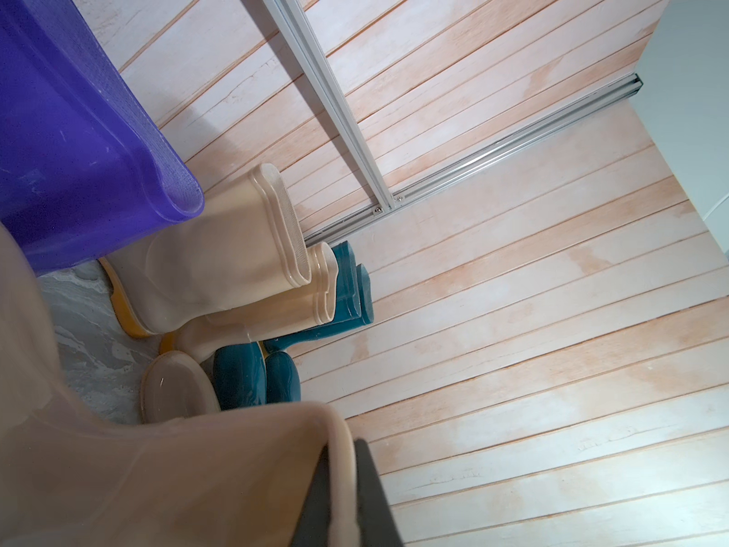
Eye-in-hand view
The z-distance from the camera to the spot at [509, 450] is 68cm.
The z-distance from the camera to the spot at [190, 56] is 35cm.
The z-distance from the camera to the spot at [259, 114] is 45cm.
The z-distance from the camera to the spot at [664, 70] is 61cm.
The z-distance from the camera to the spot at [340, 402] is 78cm.
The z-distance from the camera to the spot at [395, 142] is 63cm.
